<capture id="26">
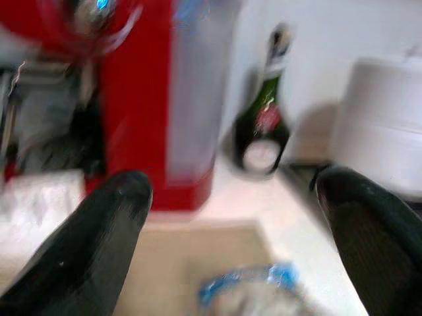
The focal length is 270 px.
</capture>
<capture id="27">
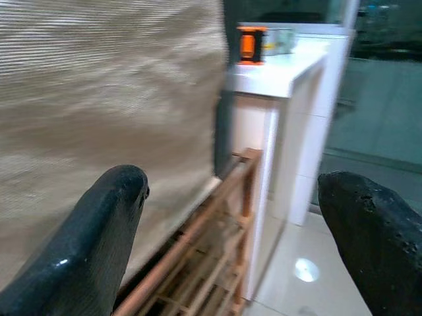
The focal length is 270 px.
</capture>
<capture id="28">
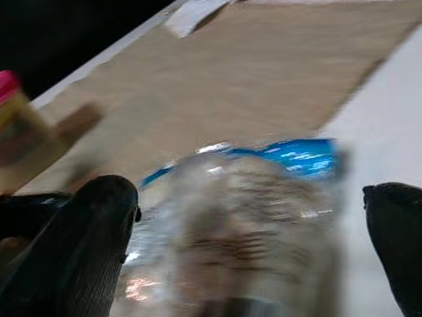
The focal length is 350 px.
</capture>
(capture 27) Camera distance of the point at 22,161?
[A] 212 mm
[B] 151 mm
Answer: [B]
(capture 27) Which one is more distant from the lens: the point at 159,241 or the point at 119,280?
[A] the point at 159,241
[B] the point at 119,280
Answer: [A]
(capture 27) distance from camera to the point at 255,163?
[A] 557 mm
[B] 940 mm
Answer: [A]
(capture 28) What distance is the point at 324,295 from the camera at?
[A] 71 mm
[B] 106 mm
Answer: [B]
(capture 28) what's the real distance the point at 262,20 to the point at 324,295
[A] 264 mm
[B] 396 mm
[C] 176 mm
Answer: [A]
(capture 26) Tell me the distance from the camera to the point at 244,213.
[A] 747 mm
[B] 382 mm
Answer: [B]
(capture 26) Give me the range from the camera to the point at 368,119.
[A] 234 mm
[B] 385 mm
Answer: [B]
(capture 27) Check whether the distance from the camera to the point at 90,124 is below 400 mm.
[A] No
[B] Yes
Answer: [B]
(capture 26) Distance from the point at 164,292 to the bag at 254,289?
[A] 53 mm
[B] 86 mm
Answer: [B]
